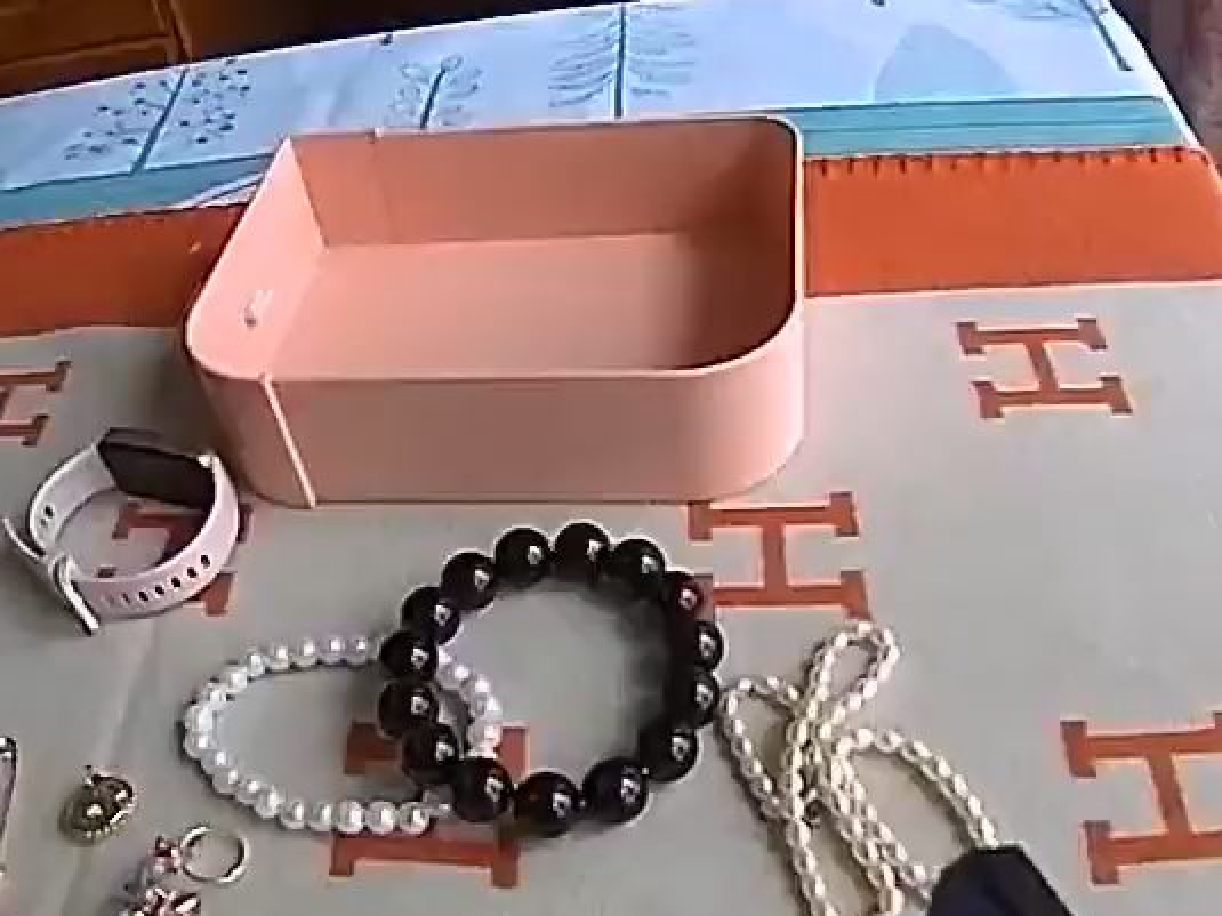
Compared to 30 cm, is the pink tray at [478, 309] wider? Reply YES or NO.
NO
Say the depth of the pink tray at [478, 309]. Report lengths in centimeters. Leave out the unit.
46.2
